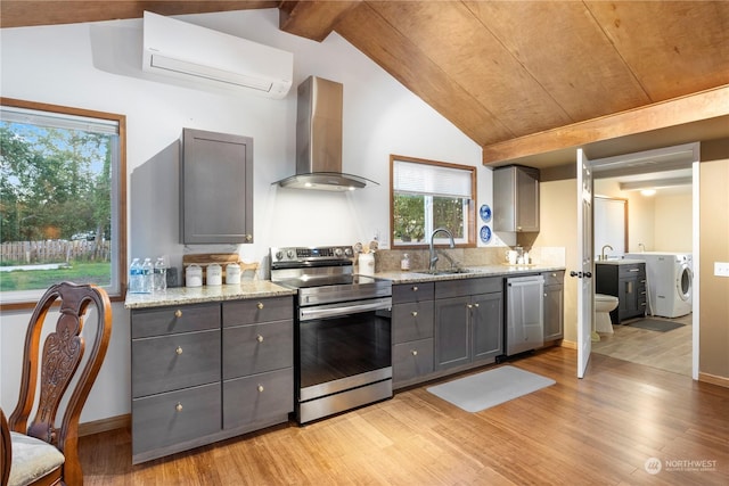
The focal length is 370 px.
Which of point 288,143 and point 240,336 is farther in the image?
point 288,143

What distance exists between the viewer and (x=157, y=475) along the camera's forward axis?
6.57ft

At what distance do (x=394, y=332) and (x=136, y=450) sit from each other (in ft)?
5.99

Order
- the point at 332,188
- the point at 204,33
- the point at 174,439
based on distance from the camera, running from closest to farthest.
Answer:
the point at 174,439
the point at 204,33
the point at 332,188

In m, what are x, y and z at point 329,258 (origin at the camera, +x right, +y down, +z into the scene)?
(-0.31, 0.14, 3.28)

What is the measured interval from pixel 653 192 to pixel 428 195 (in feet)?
17.3

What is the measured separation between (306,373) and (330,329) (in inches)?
13.1

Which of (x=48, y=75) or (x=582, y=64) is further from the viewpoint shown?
(x=582, y=64)

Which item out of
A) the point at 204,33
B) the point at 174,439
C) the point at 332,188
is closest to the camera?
the point at 174,439

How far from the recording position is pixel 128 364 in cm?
254

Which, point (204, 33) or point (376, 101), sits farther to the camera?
point (376, 101)

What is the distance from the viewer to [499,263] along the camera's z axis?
4598mm

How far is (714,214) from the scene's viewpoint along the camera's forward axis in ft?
10.6

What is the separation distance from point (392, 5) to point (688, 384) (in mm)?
4014

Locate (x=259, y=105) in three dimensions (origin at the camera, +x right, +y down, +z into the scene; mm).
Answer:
(-853, -1116, 3014)

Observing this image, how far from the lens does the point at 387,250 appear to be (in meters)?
3.68

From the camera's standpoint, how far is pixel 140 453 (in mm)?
2059

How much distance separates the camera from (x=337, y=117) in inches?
122

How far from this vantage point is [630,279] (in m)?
5.54

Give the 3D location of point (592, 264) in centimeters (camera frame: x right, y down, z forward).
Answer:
(258, 24, 421)

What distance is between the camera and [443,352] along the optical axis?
129 inches

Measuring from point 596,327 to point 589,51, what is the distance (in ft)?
11.9

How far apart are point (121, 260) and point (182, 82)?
1.34 m
